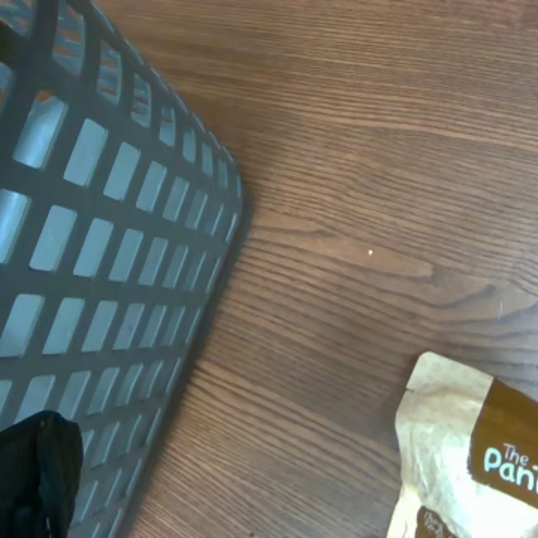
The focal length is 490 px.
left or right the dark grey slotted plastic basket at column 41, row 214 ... left
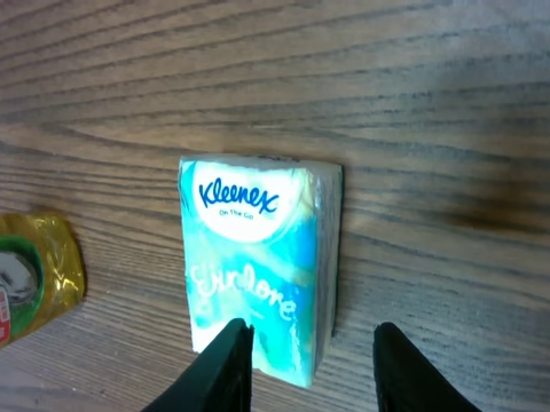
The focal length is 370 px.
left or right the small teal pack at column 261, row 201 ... left
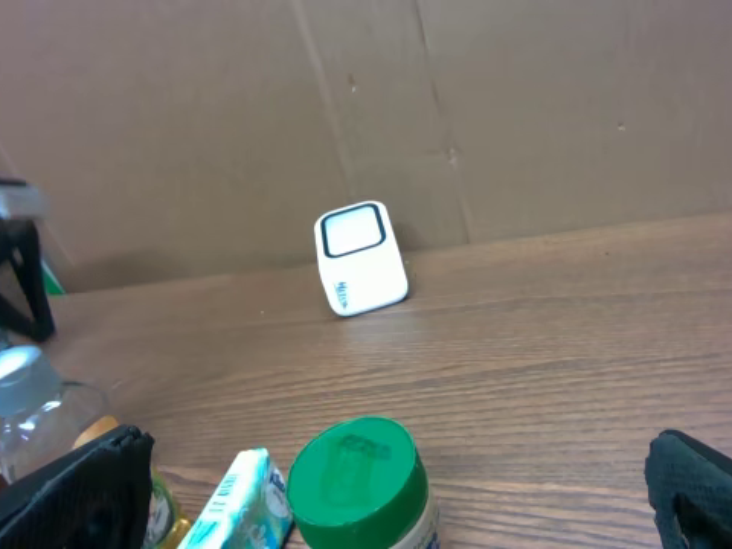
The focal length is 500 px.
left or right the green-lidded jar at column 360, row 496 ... left
